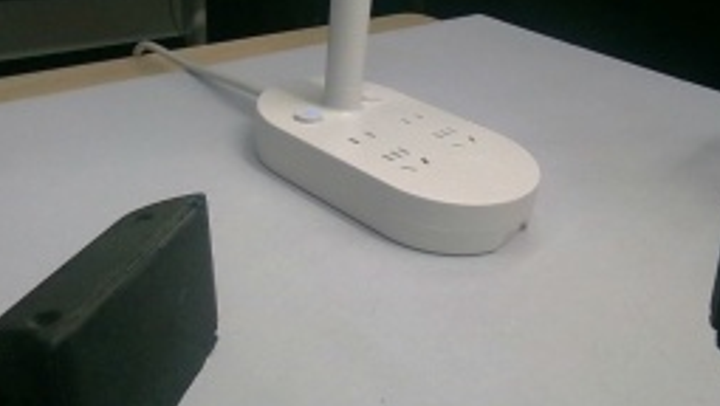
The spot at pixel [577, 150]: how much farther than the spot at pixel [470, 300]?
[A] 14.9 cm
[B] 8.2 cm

A

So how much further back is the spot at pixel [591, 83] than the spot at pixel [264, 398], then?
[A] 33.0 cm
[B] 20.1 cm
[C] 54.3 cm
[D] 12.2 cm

A

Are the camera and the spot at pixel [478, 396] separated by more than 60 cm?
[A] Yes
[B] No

B

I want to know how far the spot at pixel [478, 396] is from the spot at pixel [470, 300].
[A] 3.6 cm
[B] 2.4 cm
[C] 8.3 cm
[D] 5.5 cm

D

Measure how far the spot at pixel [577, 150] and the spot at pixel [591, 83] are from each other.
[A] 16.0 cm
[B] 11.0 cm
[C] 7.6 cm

A

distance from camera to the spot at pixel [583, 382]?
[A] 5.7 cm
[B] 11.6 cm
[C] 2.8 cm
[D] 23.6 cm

D

